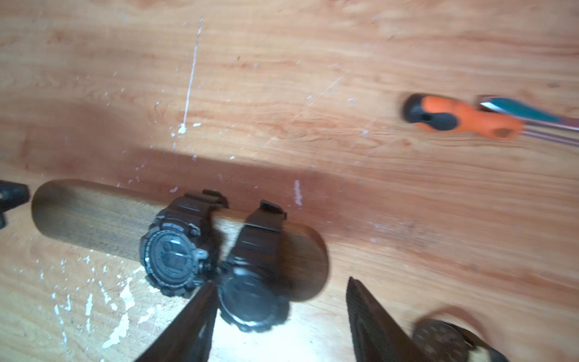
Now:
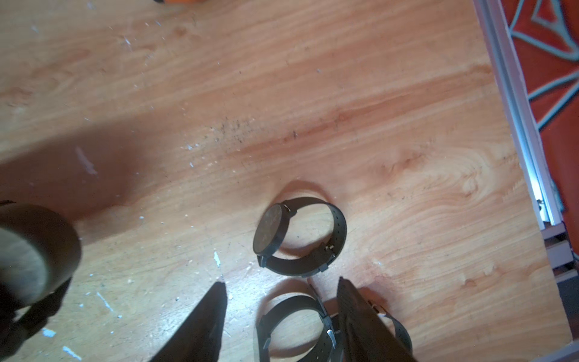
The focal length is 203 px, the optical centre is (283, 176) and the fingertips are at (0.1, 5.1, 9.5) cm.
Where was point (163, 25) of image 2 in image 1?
[395, 133]
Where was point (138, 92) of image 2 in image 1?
[357, 167]
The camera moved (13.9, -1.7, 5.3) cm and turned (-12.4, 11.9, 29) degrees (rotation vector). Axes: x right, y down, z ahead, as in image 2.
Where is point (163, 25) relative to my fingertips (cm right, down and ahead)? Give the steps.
In image 1: (395, 133)
Lens distortion: small
With the camera's turn undone = (395, 133) rotated by (12.4, -11.9, -29) degrees = (309, 50)
Disparity in x = 309 - 163 = 146 px
Pixels from centre = 309 - 283 = 26 px
Depth = (focal length · move right - pixels from centre · move ahead) / disparity = (203 · 13.9 - 26 · 5.3) / 146 = (2821.7 - 137.8) / 146 = 2683.9 / 146 = 18.4 cm
Right of the camera ≈ -10.9 cm
Down from the camera ≈ -12.9 cm
Offset = (right, down, depth) - fingertips = (-10.9, -12.9, 18.4) - (0.1, 5.1, 9.5) = (-11.0, -18.0, 8.9) cm
Between the fingers? no
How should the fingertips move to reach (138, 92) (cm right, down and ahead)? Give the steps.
In image 1: (357, 167)
Lens distortion: small
With the camera's turn undone = (357, 167) rotated by (12.4, -11.9, -29) degrees = (292, 100)
Disparity in x = 292 - 138 = 154 px
Pixels from centre = 292 - 283 = 9 px
Depth = (focal length · move right - pixels from centre · move ahead) / disparity = (203 · 13.9 - 9 · 5.3) / 154 = (2821.7 - 47.7) / 154 = 2774 / 154 = 18.0 cm
Right of the camera ≈ -12.9 cm
Down from the camera ≈ -7.0 cm
Offset = (right, down, depth) - fingertips = (-12.9, -7.0, 18.0) - (0.1, 5.1, 9.5) = (-13.0, -12.1, 8.5) cm
Between the fingers? no
